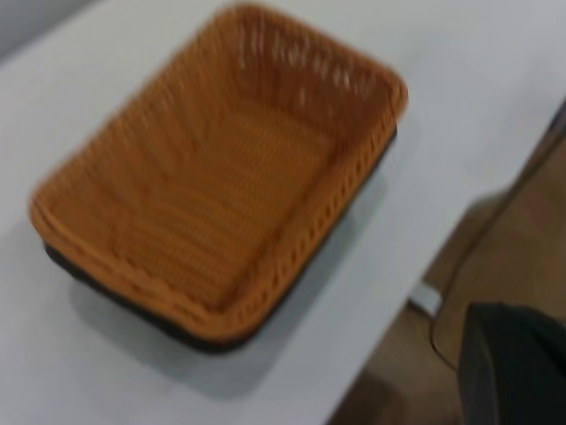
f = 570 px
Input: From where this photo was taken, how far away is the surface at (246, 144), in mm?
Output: 573 mm.
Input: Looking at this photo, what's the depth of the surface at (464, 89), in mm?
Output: 681 mm.
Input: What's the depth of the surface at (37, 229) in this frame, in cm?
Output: 41.2 cm.
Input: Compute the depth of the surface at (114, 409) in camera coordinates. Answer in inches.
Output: 19.0 in.
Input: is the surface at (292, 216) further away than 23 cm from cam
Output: Yep.
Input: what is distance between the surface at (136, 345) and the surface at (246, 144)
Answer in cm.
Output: 21.9 cm.
